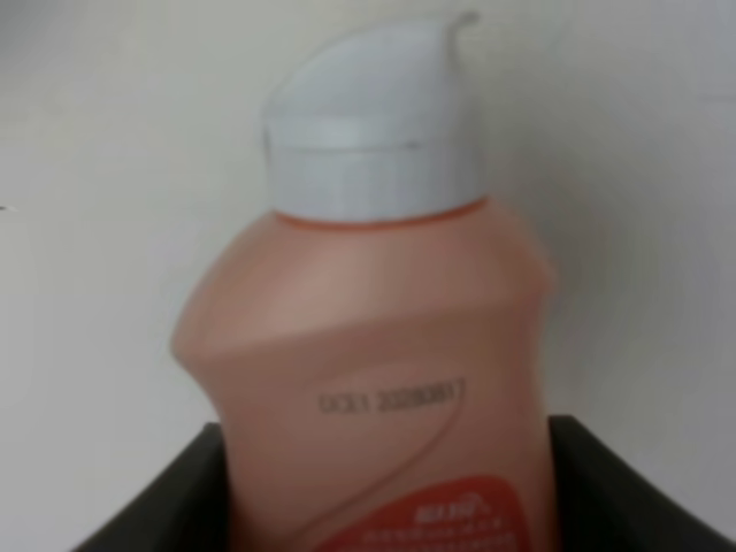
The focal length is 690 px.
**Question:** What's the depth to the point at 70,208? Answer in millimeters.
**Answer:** 147 mm.

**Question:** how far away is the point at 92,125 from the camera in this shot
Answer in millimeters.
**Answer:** 142 mm.

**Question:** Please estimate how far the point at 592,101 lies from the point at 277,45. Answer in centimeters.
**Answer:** 6.4 cm.

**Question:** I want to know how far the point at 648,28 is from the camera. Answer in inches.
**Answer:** 5.4 in.

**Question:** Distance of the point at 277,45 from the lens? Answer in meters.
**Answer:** 0.137 m.

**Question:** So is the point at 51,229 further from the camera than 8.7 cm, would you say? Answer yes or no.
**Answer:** Yes.

